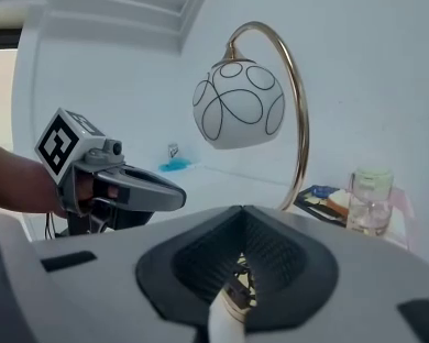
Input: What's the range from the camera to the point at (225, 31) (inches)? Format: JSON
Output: {"answer_in": 25.8}
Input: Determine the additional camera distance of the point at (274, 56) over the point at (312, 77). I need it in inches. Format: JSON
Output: {"answer_in": 3.1}
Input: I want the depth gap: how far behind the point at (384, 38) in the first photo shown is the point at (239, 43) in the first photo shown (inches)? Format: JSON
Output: {"answer_in": 15.7}
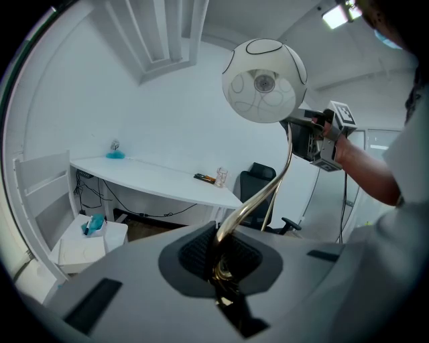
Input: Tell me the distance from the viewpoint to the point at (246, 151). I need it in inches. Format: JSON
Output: {"answer_in": 46.5}
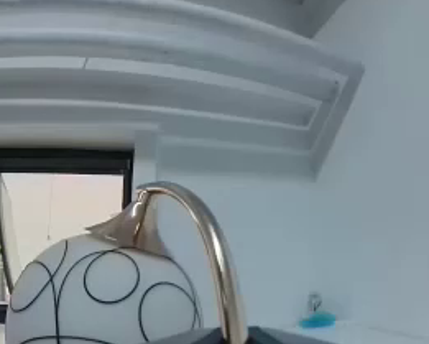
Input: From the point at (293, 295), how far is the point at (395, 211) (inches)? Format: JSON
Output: {"answer_in": 26.9}
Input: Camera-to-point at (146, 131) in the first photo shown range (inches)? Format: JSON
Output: {"answer_in": 41.6}
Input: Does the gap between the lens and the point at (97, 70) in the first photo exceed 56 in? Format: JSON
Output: {"answer": false}
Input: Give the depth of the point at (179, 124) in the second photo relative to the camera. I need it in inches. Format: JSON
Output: {"answer_in": 37.6}
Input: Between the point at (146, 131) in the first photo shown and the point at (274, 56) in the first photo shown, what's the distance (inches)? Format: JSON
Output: {"answer_in": 35.2}
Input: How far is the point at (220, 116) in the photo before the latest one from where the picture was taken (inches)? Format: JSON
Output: {"answer_in": 40.9}
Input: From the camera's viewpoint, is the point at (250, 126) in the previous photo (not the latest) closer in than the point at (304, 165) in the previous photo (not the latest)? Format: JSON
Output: {"answer": true}
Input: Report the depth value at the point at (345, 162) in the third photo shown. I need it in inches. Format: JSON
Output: {"answer_in": 47.6}
